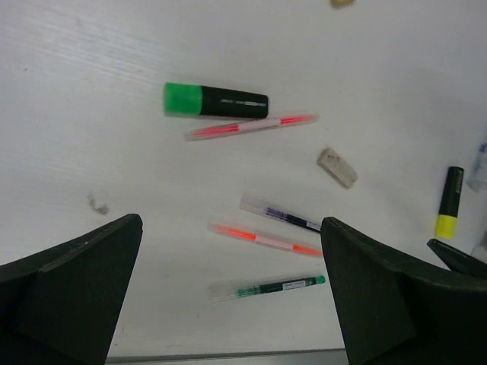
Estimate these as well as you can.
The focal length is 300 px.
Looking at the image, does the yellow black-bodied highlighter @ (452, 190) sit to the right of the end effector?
Yes
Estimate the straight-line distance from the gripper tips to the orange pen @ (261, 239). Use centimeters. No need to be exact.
18 centimeters
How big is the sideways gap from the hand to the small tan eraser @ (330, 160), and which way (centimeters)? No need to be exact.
11 centimeters right
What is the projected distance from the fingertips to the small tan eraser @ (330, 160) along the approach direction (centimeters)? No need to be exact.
16 centimeters
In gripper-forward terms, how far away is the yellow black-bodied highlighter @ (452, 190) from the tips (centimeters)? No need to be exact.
18 centimeters
